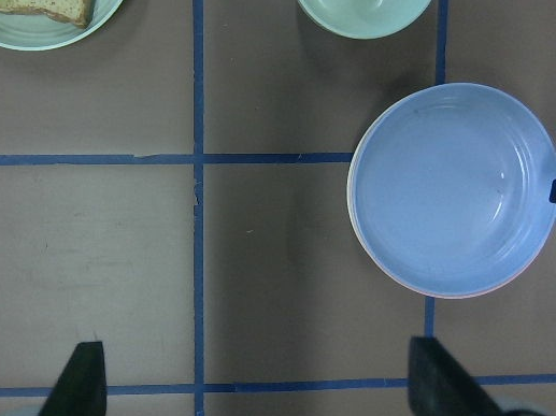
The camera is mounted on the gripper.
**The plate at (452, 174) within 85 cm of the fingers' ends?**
Yes

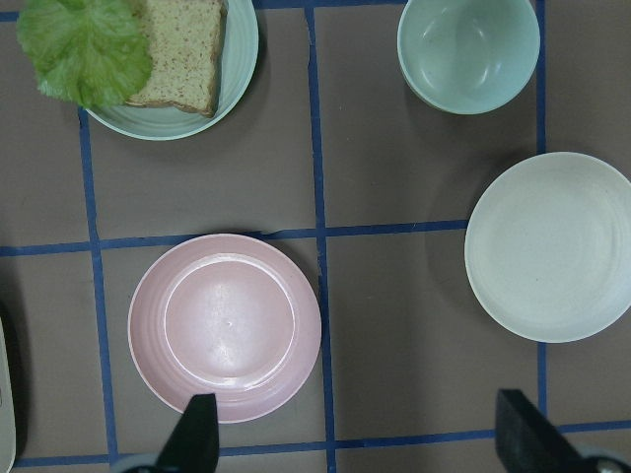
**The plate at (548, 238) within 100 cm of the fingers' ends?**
Yes

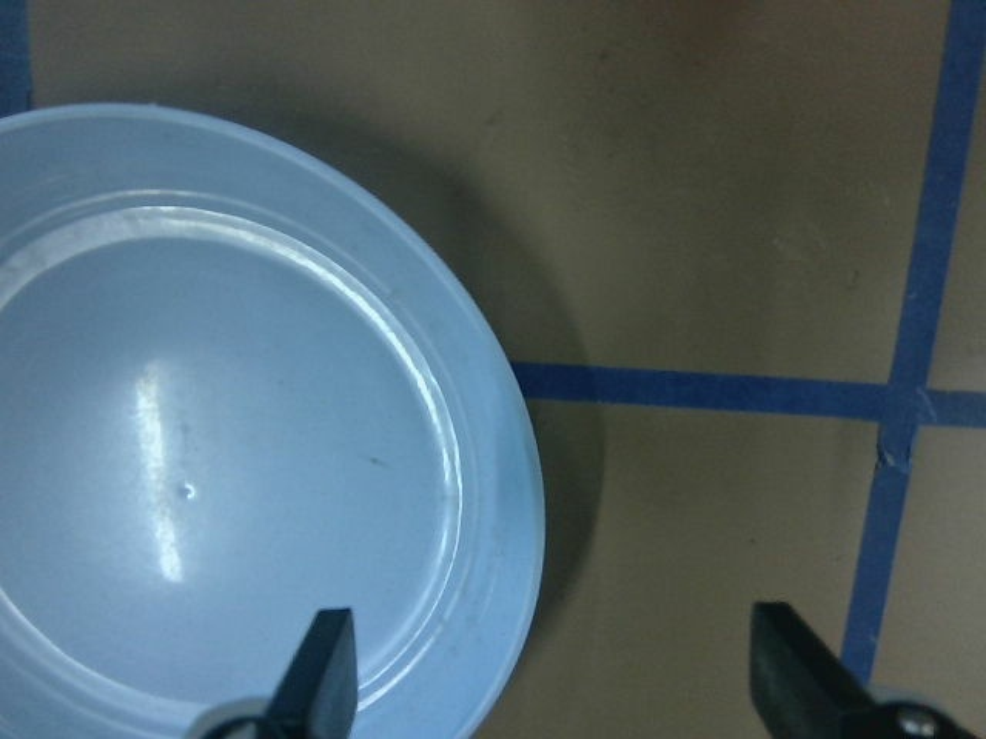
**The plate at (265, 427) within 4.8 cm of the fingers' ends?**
No

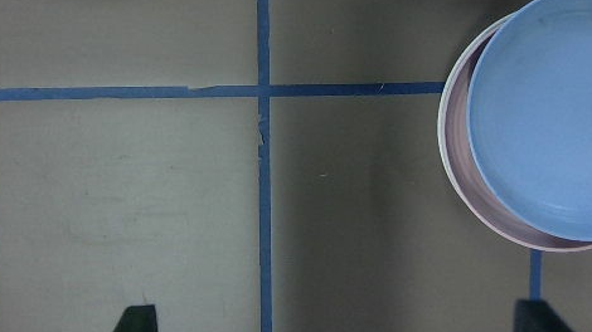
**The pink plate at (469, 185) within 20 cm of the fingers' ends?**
No

